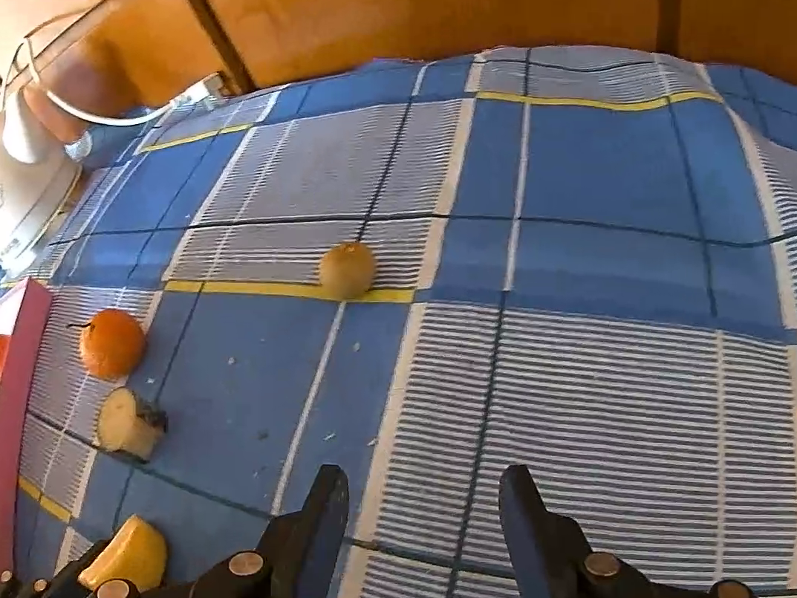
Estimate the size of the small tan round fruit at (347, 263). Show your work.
Real span: about 2.6 cm
Edge pixels: (347, 242), (347, 299)
Span in the image = 299 - 242 = 57 px
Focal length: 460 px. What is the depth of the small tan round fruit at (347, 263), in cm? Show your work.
Distance from the camera = focal length * real span / span in the image = 460 * 2.6 / 57 = 21.0 cm
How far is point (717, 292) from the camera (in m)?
0.172
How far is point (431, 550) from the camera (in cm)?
15.5
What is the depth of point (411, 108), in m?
0.273
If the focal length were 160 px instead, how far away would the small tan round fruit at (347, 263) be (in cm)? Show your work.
Distance from the camera = focal length * real span / span in the image = 160 * 2.6 / 57 = 7.3 cm
